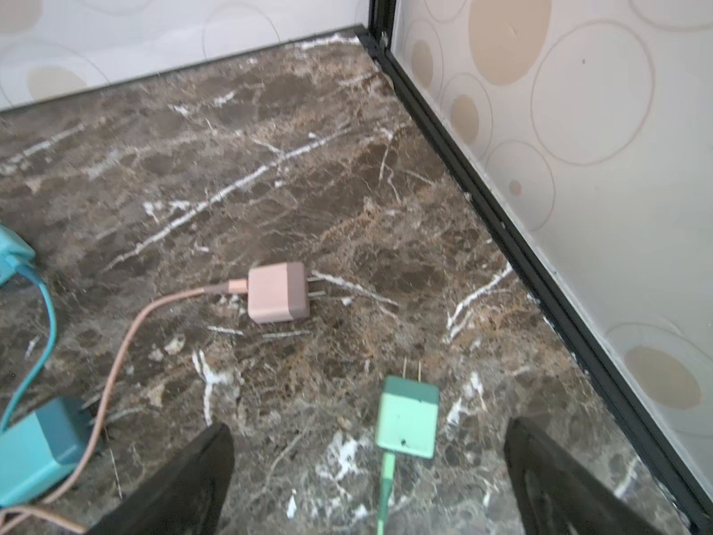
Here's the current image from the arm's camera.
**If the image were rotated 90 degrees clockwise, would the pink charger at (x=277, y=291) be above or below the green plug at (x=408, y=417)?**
above

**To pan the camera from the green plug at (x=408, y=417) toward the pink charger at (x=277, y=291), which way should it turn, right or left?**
left

